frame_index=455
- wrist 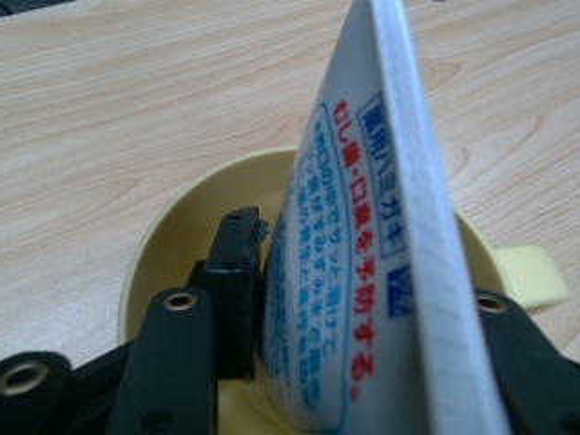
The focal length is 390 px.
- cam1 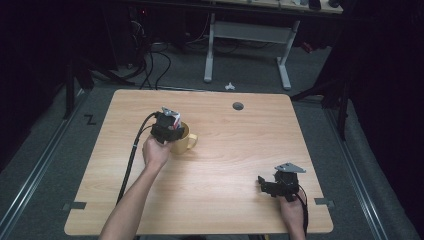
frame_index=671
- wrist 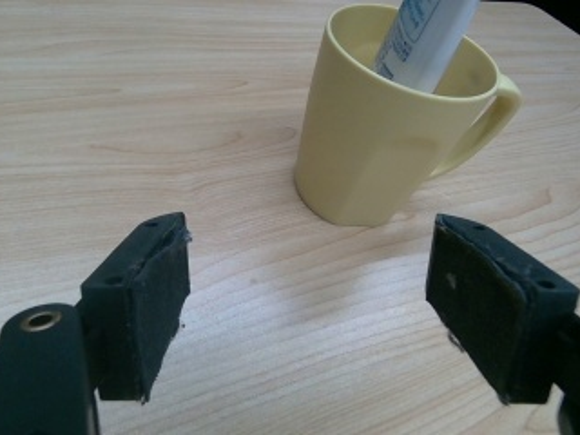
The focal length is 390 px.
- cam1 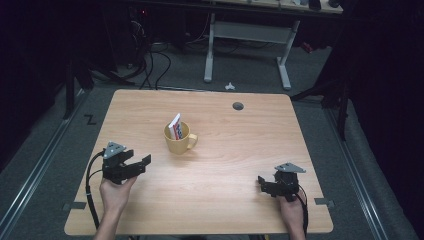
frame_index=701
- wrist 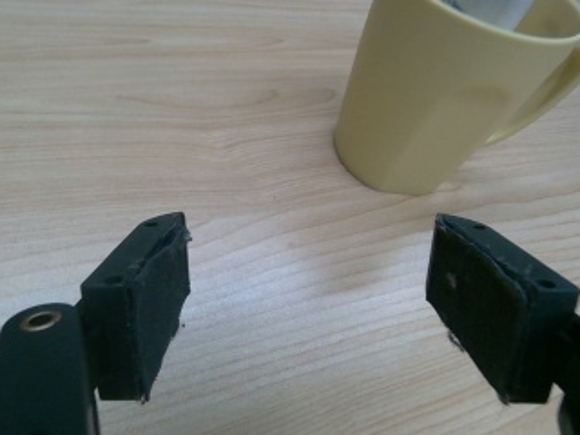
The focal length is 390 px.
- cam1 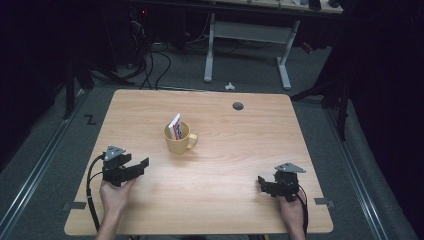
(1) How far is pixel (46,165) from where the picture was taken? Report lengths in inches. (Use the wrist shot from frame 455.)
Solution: 8.4 inches
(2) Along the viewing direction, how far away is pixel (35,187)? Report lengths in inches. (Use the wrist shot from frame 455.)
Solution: 8.1 inches
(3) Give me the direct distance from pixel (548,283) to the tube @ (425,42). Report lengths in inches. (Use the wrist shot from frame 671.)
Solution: 4.9 inches
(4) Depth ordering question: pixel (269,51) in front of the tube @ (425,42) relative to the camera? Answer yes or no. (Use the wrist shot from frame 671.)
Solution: No
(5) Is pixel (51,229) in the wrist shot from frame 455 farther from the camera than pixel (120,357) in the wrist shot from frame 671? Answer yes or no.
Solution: Yes
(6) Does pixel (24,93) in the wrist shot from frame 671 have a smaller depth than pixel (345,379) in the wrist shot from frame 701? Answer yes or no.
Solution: No
